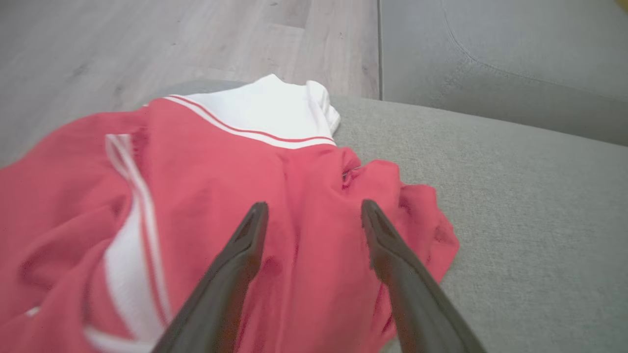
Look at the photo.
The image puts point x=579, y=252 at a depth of 6.7 inches.
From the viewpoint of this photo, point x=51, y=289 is 3.7 inches away.
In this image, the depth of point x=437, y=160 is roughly 8.1 inches.
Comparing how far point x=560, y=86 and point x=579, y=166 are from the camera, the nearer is point x=579, y=166.
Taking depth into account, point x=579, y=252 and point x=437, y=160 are 4.9 inches apart.
